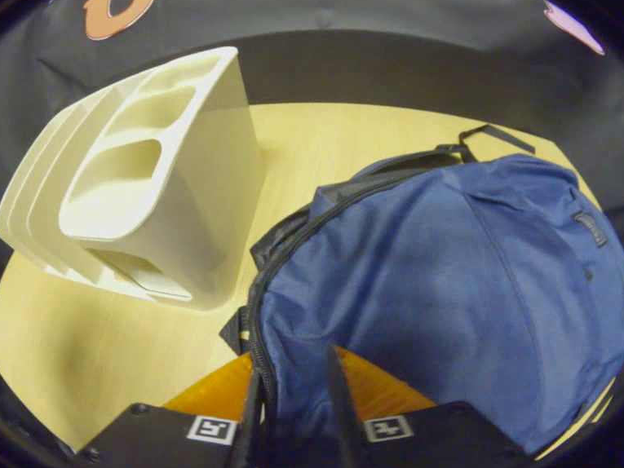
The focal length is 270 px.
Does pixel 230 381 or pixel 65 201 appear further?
pixel 65 201

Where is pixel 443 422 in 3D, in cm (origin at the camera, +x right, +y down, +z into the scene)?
(4.1, 6.1, 5.3)

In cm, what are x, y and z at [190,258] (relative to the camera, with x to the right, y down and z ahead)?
(-8.3, 1.7, 17.0)

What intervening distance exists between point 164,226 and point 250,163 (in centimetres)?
17.8

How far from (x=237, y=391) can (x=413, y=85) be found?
556 mm

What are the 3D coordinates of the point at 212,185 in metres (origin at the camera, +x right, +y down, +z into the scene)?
(-0.074, -0.044, 0.192)

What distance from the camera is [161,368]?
7.95 inches

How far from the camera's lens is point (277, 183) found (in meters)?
0.35

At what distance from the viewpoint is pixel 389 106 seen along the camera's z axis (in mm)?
477

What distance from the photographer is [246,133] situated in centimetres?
27.2

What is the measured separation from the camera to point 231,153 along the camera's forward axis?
228 millimetres

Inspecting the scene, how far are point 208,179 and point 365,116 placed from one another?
388 mm

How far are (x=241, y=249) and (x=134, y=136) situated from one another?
0.556ft

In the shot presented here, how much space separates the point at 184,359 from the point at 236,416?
183 millimetres

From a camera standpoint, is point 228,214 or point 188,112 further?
point 228,214

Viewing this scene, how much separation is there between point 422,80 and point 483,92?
12.4cm

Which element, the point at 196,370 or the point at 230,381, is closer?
the point at 230,381

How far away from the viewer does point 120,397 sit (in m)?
0.18

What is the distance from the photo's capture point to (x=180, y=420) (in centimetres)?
5.5

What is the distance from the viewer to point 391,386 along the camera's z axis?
3.50 inches

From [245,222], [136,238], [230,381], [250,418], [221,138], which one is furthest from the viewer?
[245,222]

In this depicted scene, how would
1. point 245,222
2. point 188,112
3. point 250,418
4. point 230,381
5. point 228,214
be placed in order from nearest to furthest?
1. point 250,418
2. point 230,381
3. point 188,112
4. point 228,214
5. point 245,222

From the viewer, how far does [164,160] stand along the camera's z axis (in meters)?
0.13
